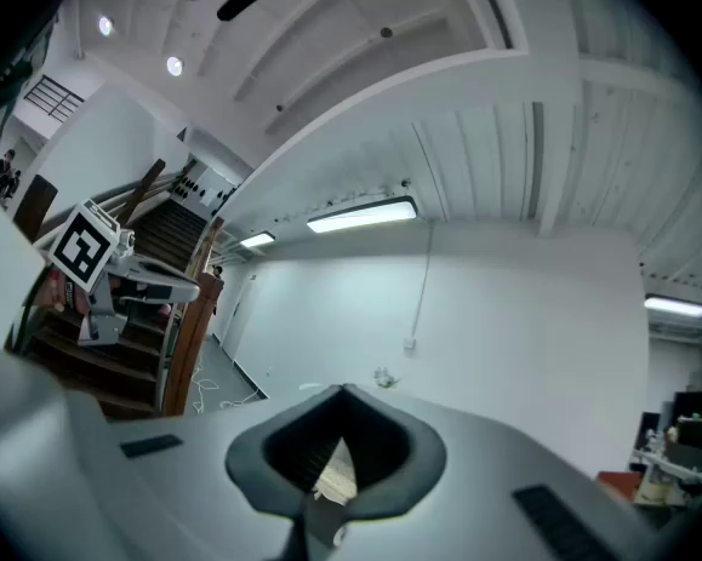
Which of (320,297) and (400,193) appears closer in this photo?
(400,193)

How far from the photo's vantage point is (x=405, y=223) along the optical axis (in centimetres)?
203.5

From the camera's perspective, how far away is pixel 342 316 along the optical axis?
6.441ft

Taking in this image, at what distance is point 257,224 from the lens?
10.231 ft

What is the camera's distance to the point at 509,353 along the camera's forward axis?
100.4 centimetres

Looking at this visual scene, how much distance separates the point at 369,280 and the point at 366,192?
923mm

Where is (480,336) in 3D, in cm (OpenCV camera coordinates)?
(96.3, 40.1, 117.0)

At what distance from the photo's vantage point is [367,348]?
1.63 meters

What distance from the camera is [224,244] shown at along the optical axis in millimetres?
3947

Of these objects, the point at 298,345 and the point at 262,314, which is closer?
the point at 298,345

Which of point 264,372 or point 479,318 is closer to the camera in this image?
point 479,318

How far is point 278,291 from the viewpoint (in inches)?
115.77

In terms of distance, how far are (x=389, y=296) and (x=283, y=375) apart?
5.338ft

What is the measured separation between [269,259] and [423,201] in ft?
10.51

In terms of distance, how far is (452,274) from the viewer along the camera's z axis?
1.50 meters

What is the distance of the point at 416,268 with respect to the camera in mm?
1734

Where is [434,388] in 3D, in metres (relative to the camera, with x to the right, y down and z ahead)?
(0.630, 0.794, 1.177)

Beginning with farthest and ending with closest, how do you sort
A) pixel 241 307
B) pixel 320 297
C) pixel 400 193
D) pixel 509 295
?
1. pixel 241 307
2. pixel 320 297
3. pixel 400 193
4. pixel 509 295

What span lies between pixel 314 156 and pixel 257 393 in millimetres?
2860

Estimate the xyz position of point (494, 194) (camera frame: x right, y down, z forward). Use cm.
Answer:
(121.4, -74.1, 127.7)

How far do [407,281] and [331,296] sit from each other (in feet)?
3.06

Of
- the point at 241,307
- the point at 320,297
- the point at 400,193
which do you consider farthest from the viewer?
the point at 241,307

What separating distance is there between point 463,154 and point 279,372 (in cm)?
291.4
